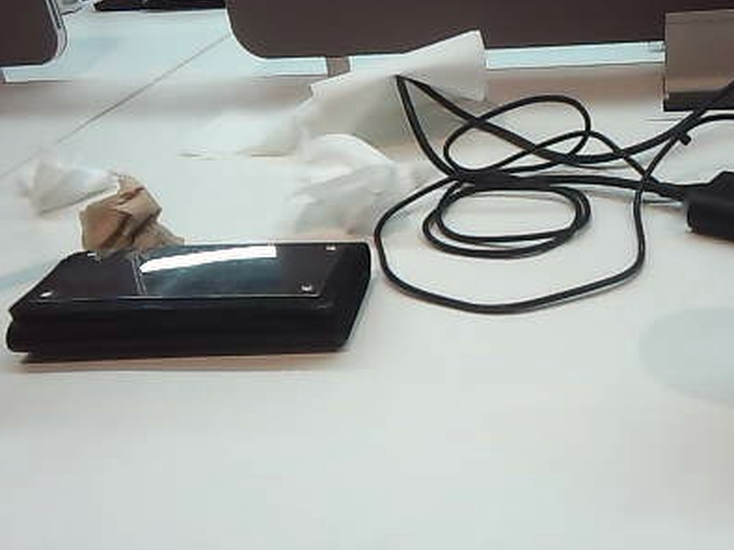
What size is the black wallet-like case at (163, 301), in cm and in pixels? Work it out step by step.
True size ~ 18.2 cm
Edges: (10, 307), (366, 294)
Size in pixels = sqrt((366 - 10)**2 + (307 - 294)**2) = 356 px
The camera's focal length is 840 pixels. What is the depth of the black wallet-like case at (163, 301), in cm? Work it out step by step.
Distance from the camera = focal length * true size / size in pixels = 840 * 18.2 / 356 = 42.9 cm
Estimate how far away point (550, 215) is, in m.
0.534
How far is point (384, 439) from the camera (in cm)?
36.0
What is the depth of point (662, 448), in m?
0.339
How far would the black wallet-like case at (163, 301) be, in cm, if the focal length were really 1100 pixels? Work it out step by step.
Distance from the camera = focal length * true size / size in pixels = 1100 * 18.2 / 356 = 56.2 cm
